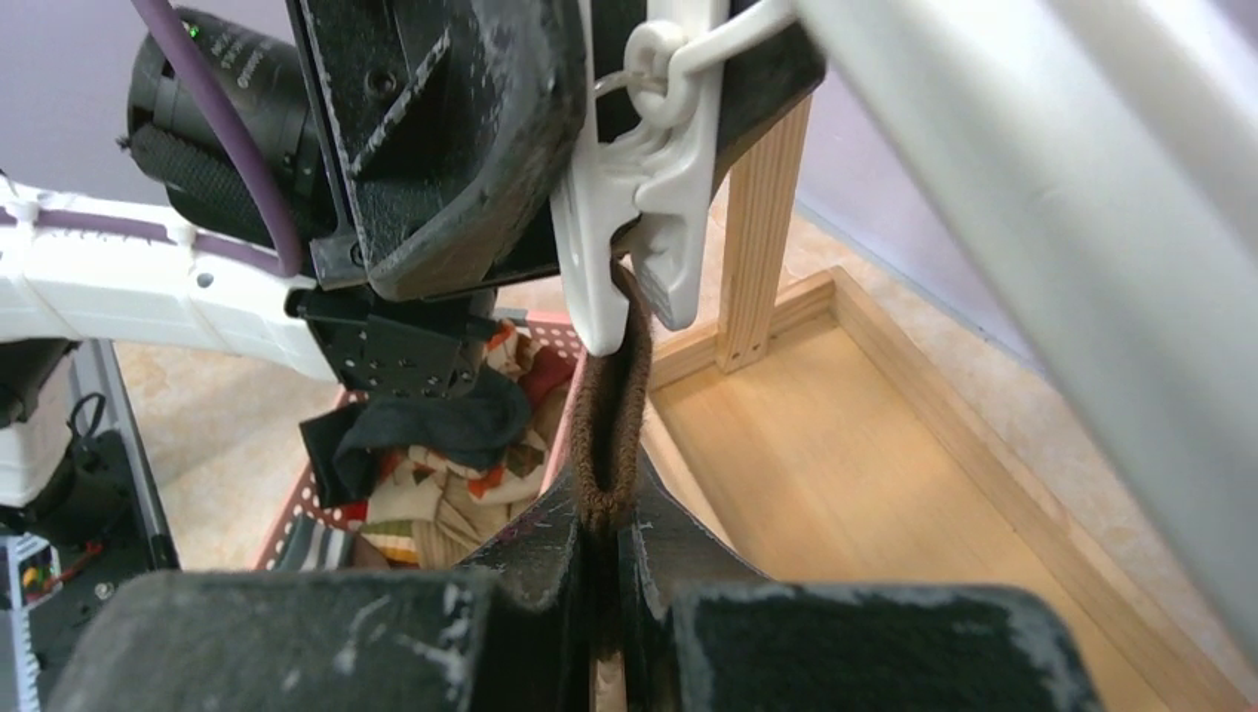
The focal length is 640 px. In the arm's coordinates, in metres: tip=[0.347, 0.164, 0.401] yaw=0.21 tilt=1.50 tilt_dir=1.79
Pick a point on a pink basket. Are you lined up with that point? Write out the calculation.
Pink basket: at (548, 327)
Spot straight below the gripper: (612, 448)
Error right in the picture: about -0.099 m
Error up in the picture: about 0.292 m
Picture right, in the arm's axes = (cos(yaw), sin(yaw)) = (cos(0.21), sin(0.21)) = (0.978, 0.208)
Picture up, in the arm's axes = (-sin(yaw), cos(yaw)) = (-0.208, 0.978)
Move = error right * picture right + error up * picture up = -0.099 * (0.978, 0.208) + 0.292 * (-0.208, 0.978) = (-0.158, 0.265) m
Goal = tip + move = (0.347, 0.164) + (-0.158, 0.265) = (0.189, 0.429) m
Length of the move = sqrt((-0.158)^2 + 0.265^2) = 0.309 m
Lined up (within 0.02 m)? 0.309 >= 0.02, so no
